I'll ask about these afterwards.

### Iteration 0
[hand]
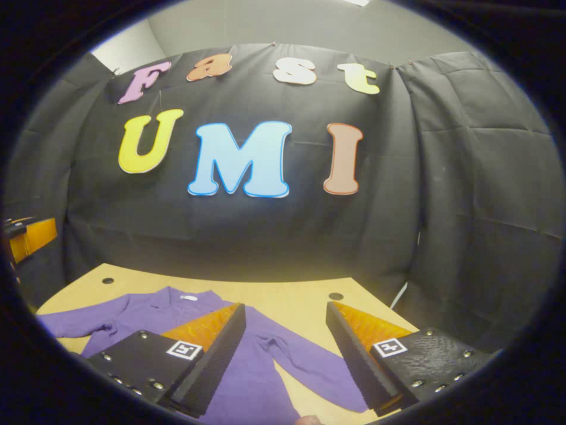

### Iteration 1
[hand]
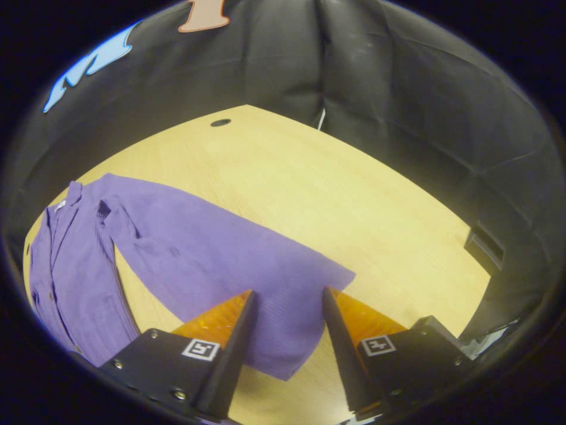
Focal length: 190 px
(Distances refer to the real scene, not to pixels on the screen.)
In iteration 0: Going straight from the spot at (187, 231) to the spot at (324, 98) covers 82 centimetres.
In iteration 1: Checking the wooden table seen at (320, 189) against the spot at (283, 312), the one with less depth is the spot at (283, 312).
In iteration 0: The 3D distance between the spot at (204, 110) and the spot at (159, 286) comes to 78 centimetres.
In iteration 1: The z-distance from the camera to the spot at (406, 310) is 13 centimetres.
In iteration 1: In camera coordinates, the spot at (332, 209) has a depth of 22 centimetres.
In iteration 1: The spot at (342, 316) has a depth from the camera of 10 centimetres.
